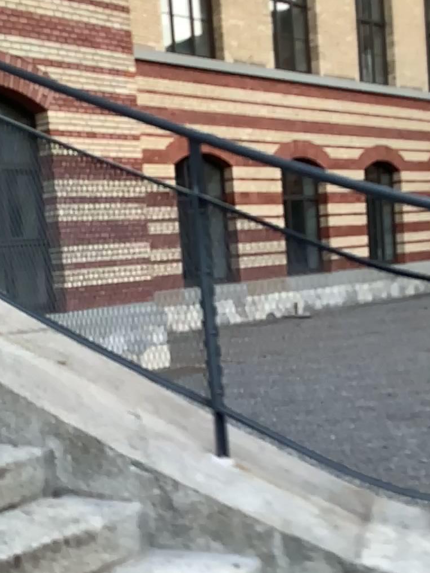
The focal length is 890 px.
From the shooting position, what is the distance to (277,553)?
2332 millimetres

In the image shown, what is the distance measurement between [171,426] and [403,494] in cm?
73

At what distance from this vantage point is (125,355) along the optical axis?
112 inches

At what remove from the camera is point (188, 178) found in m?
2.70

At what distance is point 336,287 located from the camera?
8.49 feet

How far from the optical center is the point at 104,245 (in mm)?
2853

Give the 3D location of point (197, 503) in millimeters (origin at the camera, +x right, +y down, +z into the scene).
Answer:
(-48, 596, 2416)

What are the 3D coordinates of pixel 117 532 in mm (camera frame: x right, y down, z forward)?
(-266, 669, 2375)

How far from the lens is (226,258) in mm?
2661

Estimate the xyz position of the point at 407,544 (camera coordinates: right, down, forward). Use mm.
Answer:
(528, 707, 2420)

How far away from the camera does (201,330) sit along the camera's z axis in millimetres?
2699

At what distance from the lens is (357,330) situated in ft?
8.48

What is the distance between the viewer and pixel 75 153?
2885 mm
